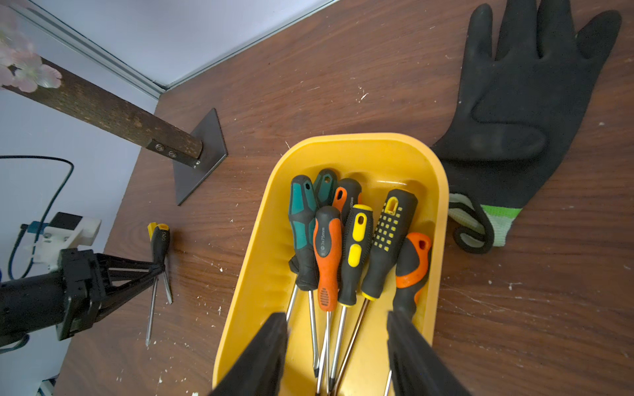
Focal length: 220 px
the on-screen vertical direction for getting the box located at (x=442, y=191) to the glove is up
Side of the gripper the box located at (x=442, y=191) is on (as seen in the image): right
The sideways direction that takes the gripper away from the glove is left.
